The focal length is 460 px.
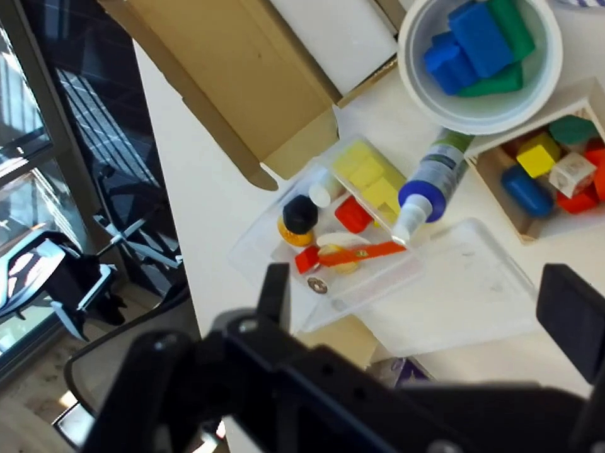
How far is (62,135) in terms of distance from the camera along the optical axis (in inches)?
114.59

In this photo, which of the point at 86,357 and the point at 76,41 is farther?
the point at 76,41

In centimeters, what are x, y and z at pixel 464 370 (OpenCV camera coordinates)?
(29.3, 26.2, 82.3)

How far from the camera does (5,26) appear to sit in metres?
2.43

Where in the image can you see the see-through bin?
(368, 290)

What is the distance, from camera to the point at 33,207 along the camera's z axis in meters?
3.70

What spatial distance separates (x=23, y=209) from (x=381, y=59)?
4.06 metres

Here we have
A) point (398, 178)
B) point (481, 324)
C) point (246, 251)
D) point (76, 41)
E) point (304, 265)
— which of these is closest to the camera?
point (398, 178)

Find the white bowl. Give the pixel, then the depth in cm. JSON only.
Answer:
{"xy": [486, 116], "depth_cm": 47.3}

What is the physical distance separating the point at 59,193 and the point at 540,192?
3399 millimetres

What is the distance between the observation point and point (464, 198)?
0.61 m

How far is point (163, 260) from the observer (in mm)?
2915

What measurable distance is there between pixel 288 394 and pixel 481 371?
0.81 metres

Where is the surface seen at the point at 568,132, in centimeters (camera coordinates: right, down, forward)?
(26.7, -9.5, 45.1)

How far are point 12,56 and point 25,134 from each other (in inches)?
24.33

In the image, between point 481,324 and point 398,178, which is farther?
point 481,324

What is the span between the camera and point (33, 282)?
241.3cm

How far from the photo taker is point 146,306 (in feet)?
11.45

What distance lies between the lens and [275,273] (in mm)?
146
